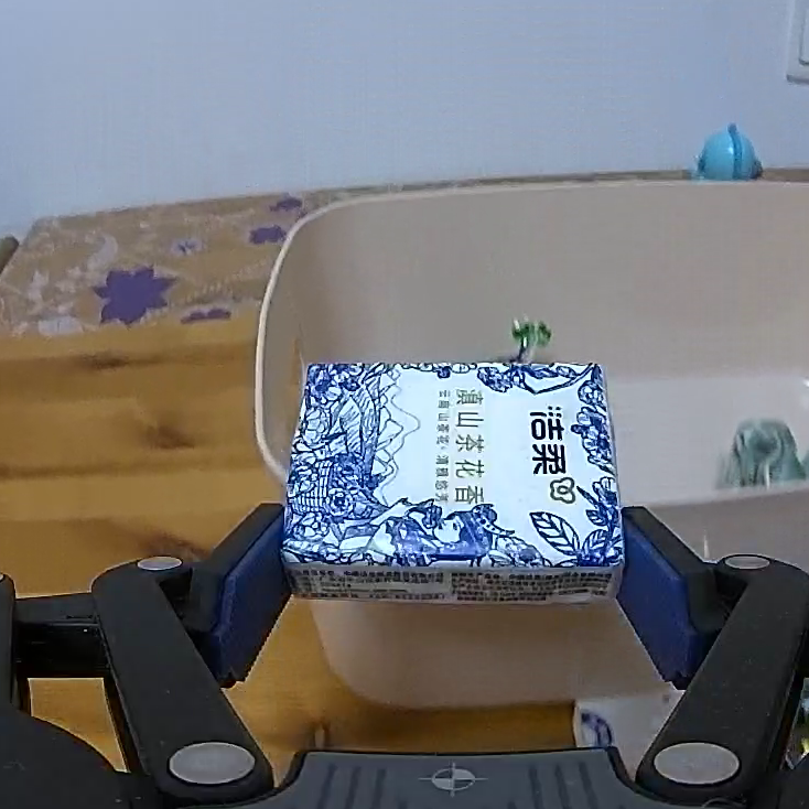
- Does the width of the blue-and-white tissue pack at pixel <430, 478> fall short of 150 mm? Answer yes or no.
= Yes
- The beige bin at pixel <723, 304> is fixed in place; which horizontal direction should the blue-and-white tissue pack be shifted to reach it?
= right
- With the beige bin at pixel <723, 304> as the reference, is the blue-and-white tissue pack down or up on screen?
= down
- Look at the beige bin at pixel <723, 304>. Is the blue-and-white tissue pack farther from the camera than that, or closer?
= closer
